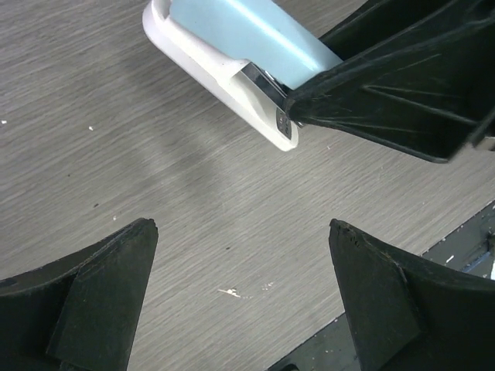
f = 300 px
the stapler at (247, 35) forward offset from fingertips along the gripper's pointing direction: 0.046 m
